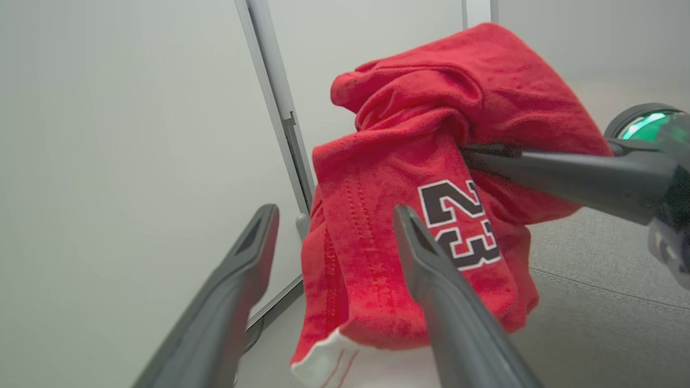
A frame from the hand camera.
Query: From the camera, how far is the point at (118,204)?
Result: Around 50 cm.
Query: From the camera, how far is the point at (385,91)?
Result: Around 13 cm.
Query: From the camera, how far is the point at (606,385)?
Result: Around 30 cm.
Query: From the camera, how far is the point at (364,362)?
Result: Around 10 cm.
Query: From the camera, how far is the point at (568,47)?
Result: Around 111 cm.
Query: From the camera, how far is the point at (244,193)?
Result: Around 68 cm.
